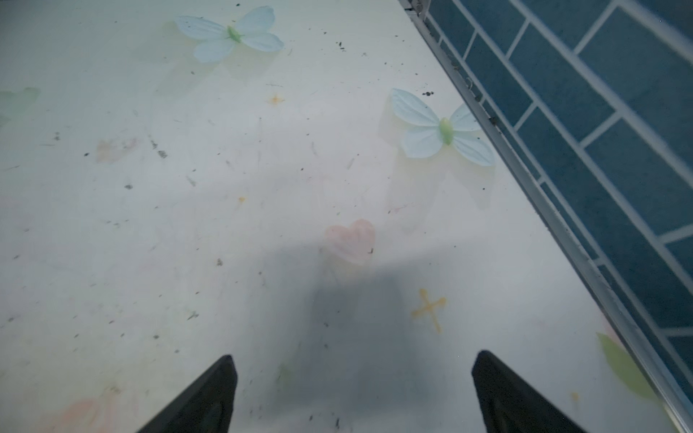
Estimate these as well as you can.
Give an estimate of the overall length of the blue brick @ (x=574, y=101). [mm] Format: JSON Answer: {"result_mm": 123}
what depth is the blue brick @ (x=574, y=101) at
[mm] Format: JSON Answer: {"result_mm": 239}
